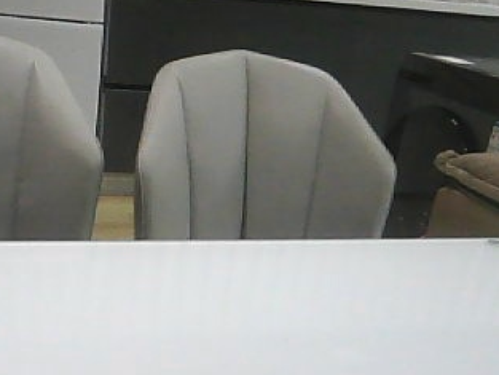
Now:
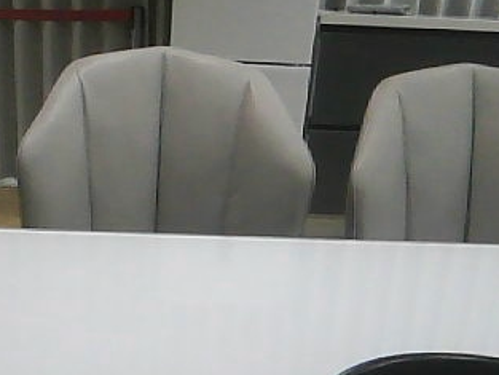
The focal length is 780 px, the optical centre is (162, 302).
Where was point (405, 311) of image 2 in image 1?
[180, 320]
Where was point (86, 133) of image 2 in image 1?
out of view
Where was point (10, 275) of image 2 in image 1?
out of view
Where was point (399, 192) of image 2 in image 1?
[183, 176]
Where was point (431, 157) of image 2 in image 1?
[211, 142]
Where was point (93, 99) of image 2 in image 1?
out of view
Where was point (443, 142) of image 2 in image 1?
[222, 128]
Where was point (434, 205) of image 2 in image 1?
[215, 187]
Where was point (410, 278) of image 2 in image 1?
[186, 281]
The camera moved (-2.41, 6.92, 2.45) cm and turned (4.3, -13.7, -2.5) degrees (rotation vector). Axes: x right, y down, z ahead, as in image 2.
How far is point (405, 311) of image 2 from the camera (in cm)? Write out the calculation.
Same point in image 1: (180, 320)
Lens distortion: small
Without the rotation = (180, 320) rotated by (-4.3, 13.7, 2.5) degrees = (370, 386)
Disparity in y = 386 - 311 = 75 px
Pixels from centre = 386 - 302 = 84 px
Depth = (focal length * move down - pixels from centre * move ahead) / disparity = (780 * 6.92 - 84 * 2.45) / 75 = (5397.6 - 205.8) / 75 = 5191.8 / 75 = 69.2 cm
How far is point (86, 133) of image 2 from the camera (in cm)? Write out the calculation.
Same point in image 1: out of view, so can't triangulate
Depth by eye: about 123.0 cm
